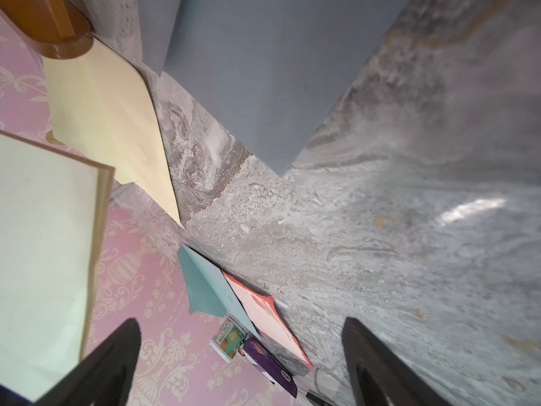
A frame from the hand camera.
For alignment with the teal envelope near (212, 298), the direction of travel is left.
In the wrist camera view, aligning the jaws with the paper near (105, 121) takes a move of 6.6 inches left and 1.7 inches up.
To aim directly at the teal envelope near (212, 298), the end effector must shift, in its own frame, down.
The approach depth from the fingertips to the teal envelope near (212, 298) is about 11.6 inches.
